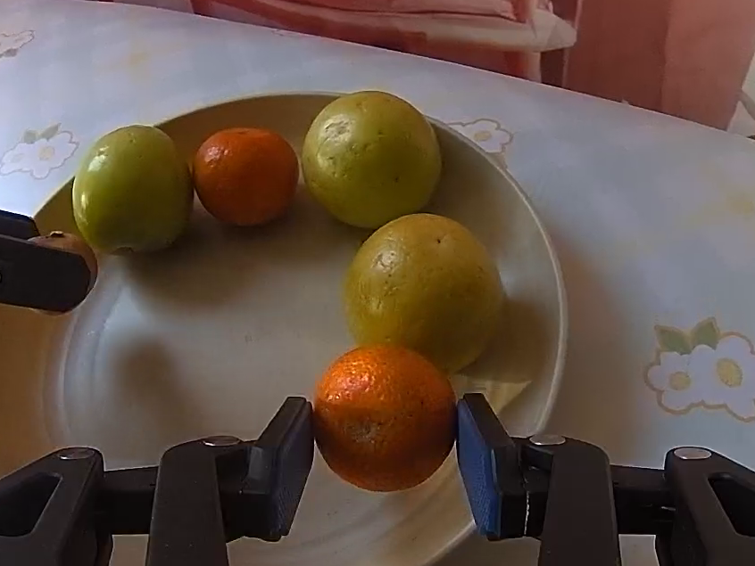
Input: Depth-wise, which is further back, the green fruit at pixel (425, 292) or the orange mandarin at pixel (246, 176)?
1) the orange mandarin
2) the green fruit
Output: 1
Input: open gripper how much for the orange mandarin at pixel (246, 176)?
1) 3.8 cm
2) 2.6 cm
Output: 1
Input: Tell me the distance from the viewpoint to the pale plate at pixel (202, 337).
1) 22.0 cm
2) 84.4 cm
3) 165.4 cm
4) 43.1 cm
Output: 1
